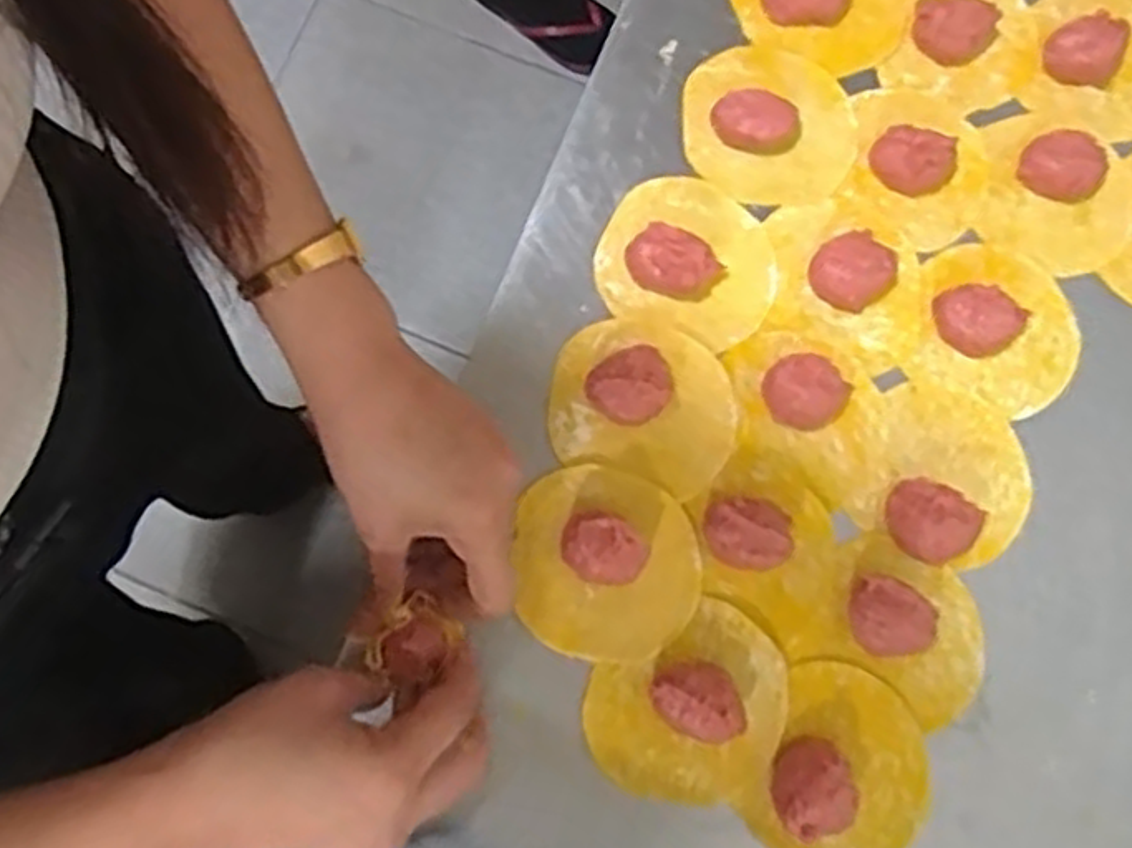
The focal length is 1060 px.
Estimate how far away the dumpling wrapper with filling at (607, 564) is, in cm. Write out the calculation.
Endpoints: (599, 464), (599, 664)
Actual size ≈ 8.7 cm
Size in the image = 664 - 464 = 200 px
Depth = focal length * actual size / size in the image = 1060 * 8.7 / 200 = 46.1 cm
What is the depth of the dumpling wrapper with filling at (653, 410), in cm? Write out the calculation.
Endpoints: (546, 410), (738, 410)
Actual size ≈ 8.6 cm
Size in the image = 738 - 546 = 192 px
Depth = focal length * actual size / size in the image = 1060 * 8.6 / 192 = 47.5 cm
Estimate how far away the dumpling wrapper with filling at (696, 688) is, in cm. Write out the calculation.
Endpoints: (706, 596), (706, 806)
Actual size ≈ 8.8 cm
Size in the image = 806 - 596 = 210 px
Depth = focal length * actual size / size in the image = 1060 * 8.8 / 210 = 44.4 cm
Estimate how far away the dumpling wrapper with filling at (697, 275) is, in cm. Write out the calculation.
Endpoints: (602, 231), (776, 294)
Actual size ≈ 8.7 cm
Size in the image = sqrt((776 - 602)^2 + (294 - 231)^2) = 185 px
Depth = focal length * actual size / size in the image = 1060 * 8.7 / 185 = 49.8 cm
